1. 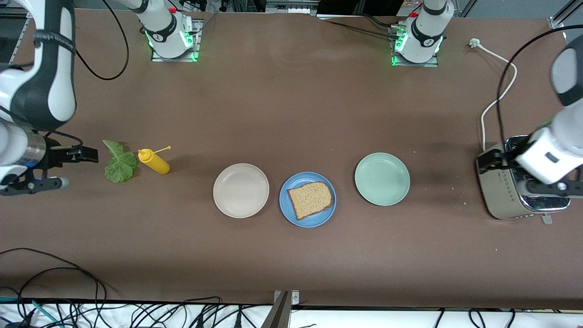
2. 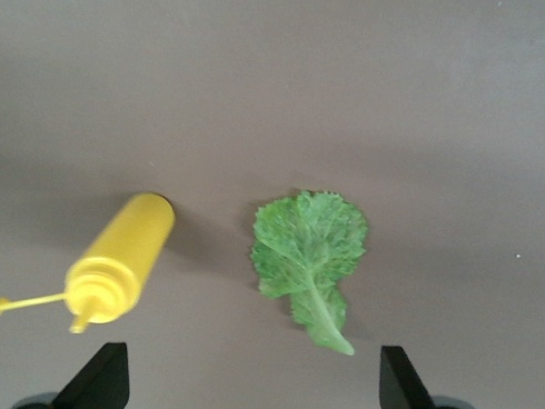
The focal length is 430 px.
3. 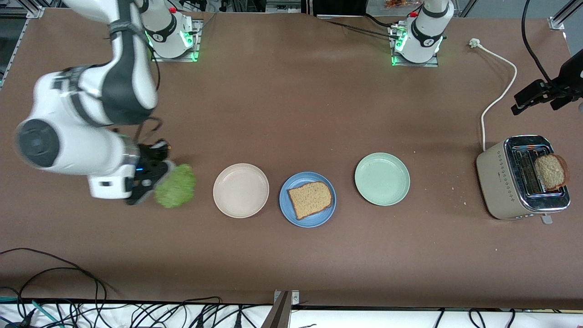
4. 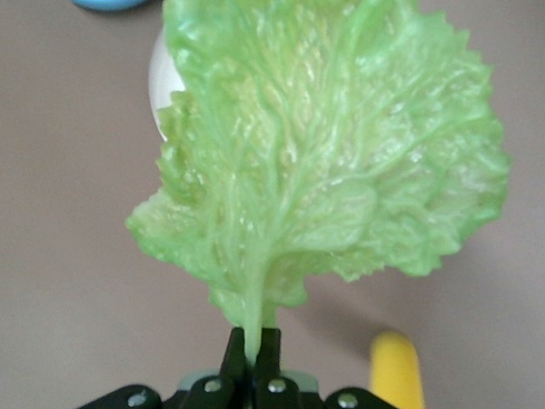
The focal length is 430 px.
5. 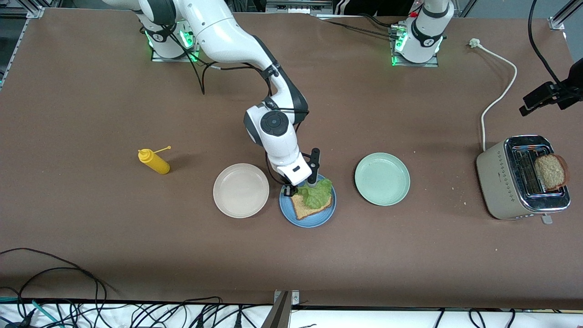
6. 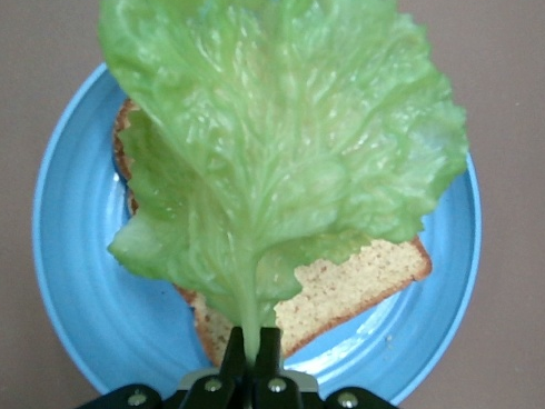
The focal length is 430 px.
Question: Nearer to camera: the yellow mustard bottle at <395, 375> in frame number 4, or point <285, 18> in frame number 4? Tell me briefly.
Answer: Point <285, 18> in frame number 4, it seems.

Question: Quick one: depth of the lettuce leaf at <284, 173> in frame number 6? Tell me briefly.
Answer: 11.7 cm or so.

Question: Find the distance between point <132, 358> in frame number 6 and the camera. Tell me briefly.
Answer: About 19.0 cm from the camera.

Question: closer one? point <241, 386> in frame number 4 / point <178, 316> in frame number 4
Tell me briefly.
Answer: That's point <241, 386> in frame number 4.

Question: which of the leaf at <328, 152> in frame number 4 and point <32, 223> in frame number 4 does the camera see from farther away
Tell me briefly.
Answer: Point <32, 223> in frame number 4 is more distant.

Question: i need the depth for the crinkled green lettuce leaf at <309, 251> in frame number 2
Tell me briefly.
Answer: Estimated at 41.0 cm.

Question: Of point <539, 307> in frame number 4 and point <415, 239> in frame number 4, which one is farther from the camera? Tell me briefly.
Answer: Point <539, 307> in frame number 4 sits farther back.

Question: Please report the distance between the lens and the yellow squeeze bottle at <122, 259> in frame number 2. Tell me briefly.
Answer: It's about 29.1 cm away.

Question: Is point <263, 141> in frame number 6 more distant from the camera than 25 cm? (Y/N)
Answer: N

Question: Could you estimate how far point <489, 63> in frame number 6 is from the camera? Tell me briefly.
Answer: It's 25.3 cm away.

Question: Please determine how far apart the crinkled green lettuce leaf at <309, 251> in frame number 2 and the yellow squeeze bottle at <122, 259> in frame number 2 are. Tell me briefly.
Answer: Roughly 18.0 cm.

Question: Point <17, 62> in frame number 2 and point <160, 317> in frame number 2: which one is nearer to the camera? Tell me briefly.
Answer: Point <17, 62> in frame number 2 is closer to the camera.

